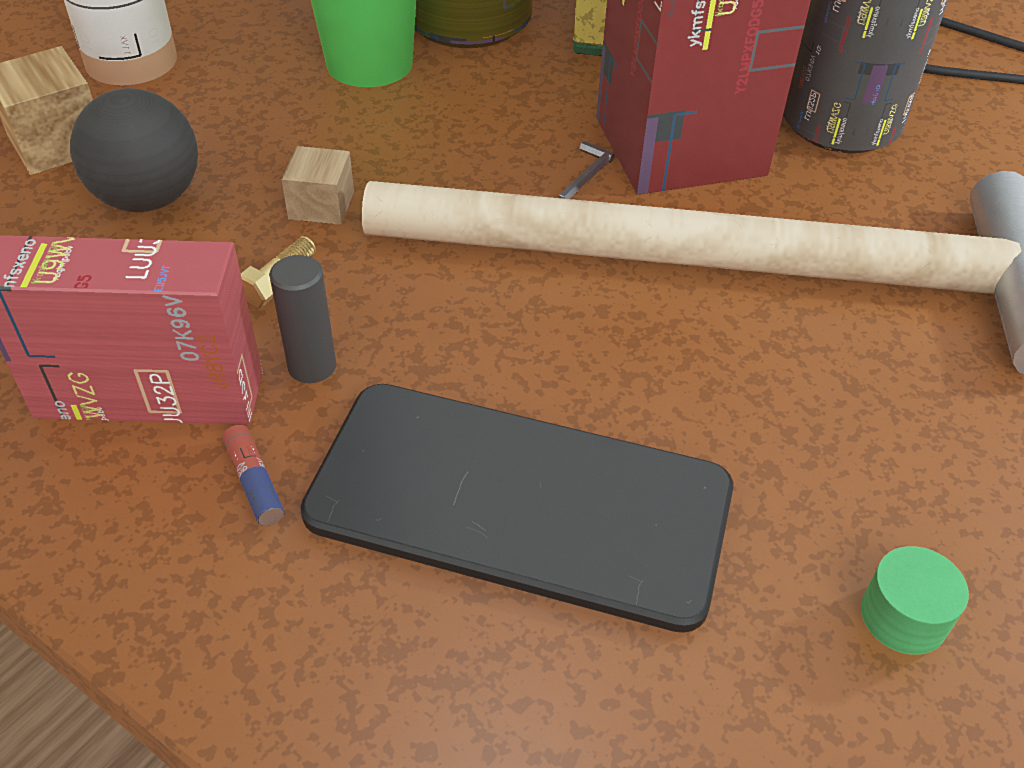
[INFO] measured depth of the bolt located at column 260, row 278: 0.463m
[INFO] depth at the block located at column 318, row 185: 0.495m
[INFO] excess range of the ball located at column 133, row 150 relative to the phone located at column 525, row 505: 0.081m
[INFO] camera range to pixel column 311, row 511: 0.390m
[INFO] depth of pixel column 549, row 399: 0.440m
[INFO] pixel column 183, row 316/pixel column 78, row 0 farther from lens: pixel column 78, row 0
[INFO] depth reading for pixel column 966, row 264: 0.471m
[INFO] pixel column 5, row 184 depth (from camera): 0.528m
